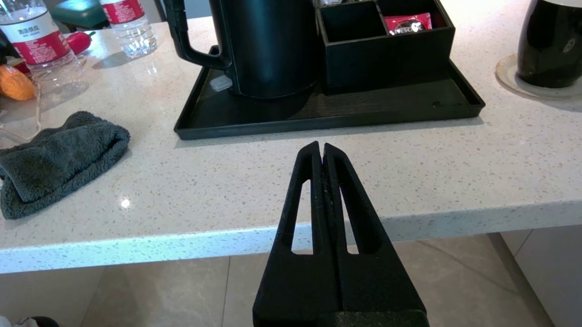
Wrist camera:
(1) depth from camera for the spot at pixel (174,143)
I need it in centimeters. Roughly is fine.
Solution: 39 centimeters
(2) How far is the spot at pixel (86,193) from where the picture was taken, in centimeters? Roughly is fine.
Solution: 35 centimeters
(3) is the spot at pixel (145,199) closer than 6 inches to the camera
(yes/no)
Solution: No
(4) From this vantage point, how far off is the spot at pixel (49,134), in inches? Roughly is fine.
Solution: 16 inches
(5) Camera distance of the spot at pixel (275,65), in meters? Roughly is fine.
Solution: 0.41 meters
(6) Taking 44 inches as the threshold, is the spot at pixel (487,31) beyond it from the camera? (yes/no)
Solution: No
